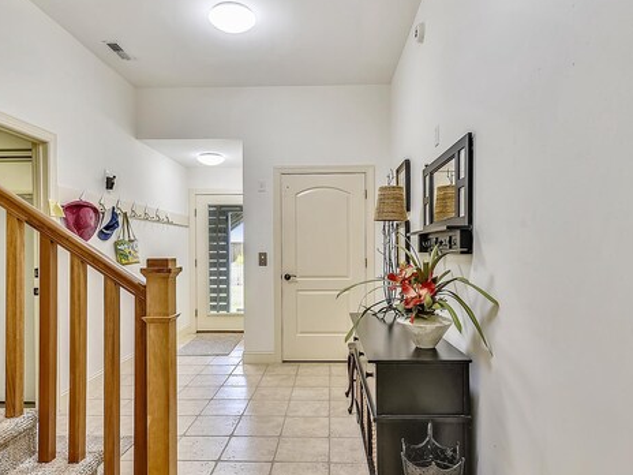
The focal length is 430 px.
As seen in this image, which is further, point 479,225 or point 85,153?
point 85,153

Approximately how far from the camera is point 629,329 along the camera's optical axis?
90cm

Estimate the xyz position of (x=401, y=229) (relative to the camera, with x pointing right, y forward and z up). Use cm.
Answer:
(69, 345, 6)

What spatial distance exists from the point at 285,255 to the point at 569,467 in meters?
3.31

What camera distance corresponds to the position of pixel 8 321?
153 cm

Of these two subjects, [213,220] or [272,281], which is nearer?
[272,281]

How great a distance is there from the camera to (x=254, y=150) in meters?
4.25

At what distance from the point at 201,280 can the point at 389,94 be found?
135 inches

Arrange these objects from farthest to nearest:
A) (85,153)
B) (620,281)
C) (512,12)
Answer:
(85,153) → (512,12) → (620,281)

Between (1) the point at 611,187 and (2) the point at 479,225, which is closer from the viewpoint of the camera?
(1) the point at 611,187

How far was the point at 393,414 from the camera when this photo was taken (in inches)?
68.0

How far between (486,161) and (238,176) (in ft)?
14.8

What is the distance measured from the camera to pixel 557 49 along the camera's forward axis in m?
1.17

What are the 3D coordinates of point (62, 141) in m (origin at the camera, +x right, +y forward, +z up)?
(-1.85, 3.10, 0.69)

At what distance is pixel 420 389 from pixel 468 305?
0.43m

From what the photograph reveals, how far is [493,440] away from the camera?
5.22ft

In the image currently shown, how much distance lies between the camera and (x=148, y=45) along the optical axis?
3.38 m

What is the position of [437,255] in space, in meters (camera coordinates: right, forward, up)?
(0.51, 1.81, -0.08)

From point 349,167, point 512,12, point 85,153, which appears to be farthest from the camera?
point 349,167

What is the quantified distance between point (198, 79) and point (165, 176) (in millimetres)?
1424

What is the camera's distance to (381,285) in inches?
156

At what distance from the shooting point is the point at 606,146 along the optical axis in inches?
38.0

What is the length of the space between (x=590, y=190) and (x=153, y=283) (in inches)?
52.4
